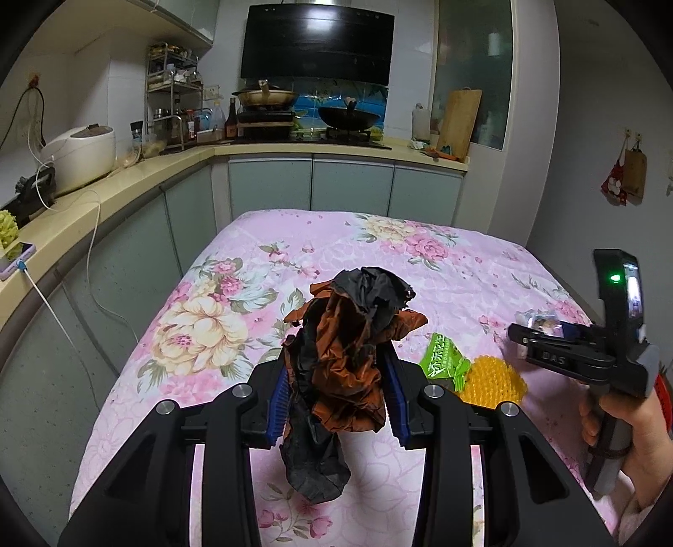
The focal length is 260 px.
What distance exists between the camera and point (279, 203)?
109.8 centimetres

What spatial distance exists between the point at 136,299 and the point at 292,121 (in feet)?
3.215

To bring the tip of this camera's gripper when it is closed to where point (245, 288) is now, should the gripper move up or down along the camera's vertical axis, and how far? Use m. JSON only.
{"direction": "up", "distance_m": 0.024}

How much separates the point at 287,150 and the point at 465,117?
885mm

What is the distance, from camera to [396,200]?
1.158 metres

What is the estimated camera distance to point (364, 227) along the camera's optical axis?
1.503ft

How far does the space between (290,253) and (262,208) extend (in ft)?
2.716

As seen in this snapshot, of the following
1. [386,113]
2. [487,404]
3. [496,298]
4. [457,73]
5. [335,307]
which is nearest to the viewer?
[335,307]

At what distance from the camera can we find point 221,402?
0.217 feet

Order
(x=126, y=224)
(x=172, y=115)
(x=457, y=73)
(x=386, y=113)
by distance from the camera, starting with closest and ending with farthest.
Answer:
1. (x=126, y=224)
2. (x=172, y=115)
3. (x=457, y=73)
4. (x=386, y=113)

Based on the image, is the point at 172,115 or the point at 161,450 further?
the point at 172,115

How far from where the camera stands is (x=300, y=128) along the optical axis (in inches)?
54.82

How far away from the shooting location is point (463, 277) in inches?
14.37

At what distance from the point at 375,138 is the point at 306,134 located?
434 mm

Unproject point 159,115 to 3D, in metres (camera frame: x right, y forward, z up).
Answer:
(-0.853, 0.838, 0.786)

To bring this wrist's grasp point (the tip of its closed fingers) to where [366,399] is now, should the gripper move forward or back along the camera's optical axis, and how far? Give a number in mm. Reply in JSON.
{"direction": "back", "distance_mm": 37}

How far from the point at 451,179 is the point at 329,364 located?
1.285m

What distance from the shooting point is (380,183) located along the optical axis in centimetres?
110.0

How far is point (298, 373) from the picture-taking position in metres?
0.099

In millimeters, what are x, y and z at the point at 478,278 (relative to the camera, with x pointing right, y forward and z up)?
(227, 370, 2)

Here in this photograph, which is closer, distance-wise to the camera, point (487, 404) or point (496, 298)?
point (487, 404)

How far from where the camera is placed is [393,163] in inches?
41.54

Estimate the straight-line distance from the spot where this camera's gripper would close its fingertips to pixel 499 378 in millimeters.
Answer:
169

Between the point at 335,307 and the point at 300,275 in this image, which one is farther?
the point at 300,275

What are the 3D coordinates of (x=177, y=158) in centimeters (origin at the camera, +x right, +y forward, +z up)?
(-54.6, 69.6, 41.5)

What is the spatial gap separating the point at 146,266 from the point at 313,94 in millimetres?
1355

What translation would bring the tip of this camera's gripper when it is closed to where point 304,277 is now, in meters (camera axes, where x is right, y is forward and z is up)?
(-0.040, 0.195, 0.037)
